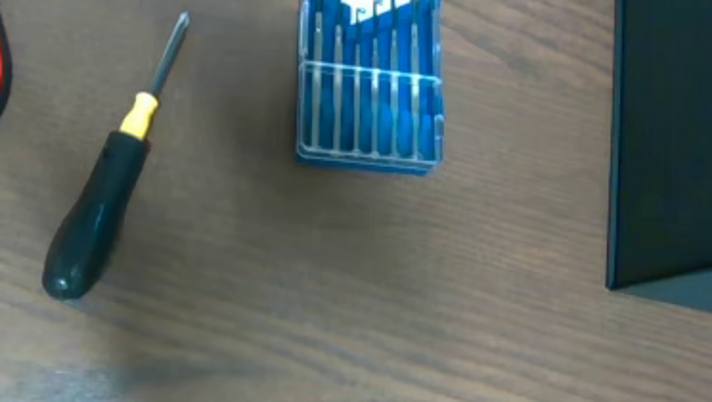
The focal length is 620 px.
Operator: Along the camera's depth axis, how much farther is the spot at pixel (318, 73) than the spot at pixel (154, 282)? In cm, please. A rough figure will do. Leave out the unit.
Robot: 4
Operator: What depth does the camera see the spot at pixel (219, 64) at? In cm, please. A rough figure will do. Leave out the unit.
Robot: 30
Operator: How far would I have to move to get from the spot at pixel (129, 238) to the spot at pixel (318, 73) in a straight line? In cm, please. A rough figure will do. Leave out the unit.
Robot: 12
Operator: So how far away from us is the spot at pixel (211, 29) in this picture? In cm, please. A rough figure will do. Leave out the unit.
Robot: 31
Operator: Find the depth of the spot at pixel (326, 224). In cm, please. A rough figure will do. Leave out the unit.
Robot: 30
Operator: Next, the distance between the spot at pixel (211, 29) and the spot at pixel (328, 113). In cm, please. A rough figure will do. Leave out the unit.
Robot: 7
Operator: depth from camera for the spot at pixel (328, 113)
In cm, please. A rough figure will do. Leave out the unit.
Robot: 30
